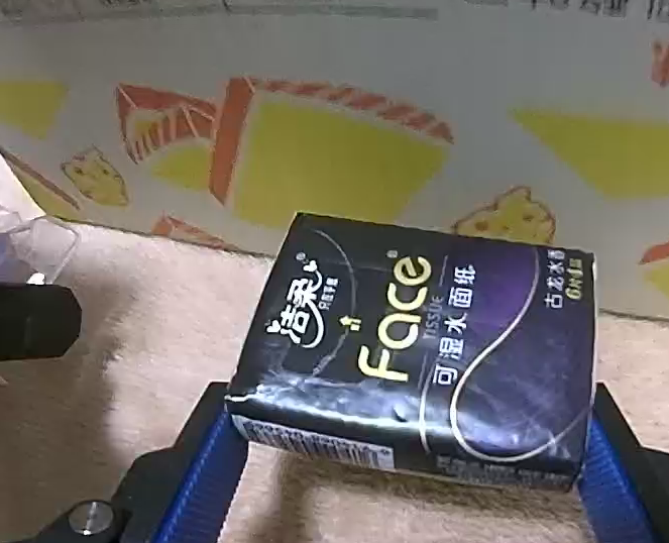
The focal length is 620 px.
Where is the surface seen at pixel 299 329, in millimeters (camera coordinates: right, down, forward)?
(-6, 11, 113)

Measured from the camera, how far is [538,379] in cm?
10.2

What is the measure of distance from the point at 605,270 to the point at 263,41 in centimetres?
9.5

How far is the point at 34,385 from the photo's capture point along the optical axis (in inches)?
7.06

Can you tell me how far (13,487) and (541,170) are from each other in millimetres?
167

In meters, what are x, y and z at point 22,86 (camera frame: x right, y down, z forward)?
(-0.091, -0.051, 0.157)

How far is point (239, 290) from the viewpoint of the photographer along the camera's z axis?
0.19m

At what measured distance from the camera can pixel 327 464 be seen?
0.15 m

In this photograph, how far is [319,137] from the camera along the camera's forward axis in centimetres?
13.6

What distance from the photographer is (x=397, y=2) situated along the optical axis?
99 millimetres

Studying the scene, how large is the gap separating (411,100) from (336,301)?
4.1 centimetres

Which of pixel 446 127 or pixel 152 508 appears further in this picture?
pixel 446 127

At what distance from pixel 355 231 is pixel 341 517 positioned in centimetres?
6.9

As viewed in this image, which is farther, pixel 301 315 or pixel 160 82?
pixel 160 82

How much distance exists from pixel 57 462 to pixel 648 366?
165mm

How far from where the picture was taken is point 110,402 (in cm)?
17.1

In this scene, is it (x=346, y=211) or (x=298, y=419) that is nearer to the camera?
(x=298, y=419)

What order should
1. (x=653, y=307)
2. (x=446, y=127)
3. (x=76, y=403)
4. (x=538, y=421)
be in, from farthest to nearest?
(x=76, y=403)
(x=653, y=307)
(x=446, y=127)
(x=538, y=421)

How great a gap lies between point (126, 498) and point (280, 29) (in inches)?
3.41

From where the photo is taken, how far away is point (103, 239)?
210mm

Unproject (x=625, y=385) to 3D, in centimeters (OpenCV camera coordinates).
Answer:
(7.3, 3.0, 14.4)

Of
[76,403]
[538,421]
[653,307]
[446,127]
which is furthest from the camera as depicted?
[76,403]

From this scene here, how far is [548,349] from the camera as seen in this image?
0.10m
